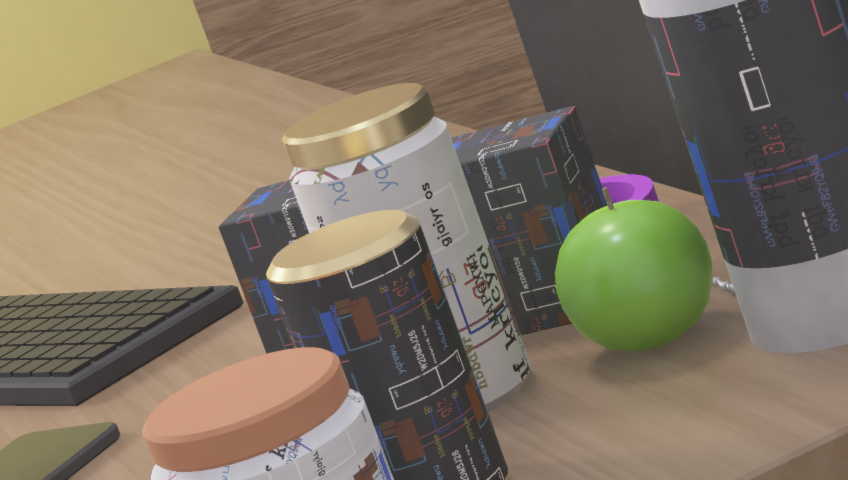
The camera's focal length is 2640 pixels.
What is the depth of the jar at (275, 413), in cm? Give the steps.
Physical size: about 8.4 cm
Edge pixels: (151, 413), (368, 413)
Apparent size = 368 - 151 = 217 px
Depth = focal length * physical size / apparent size = 2640 * 8.4 / 217 = 102.2 cm
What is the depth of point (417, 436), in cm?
106.1
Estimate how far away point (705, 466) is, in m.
1.042
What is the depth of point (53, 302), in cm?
160.2
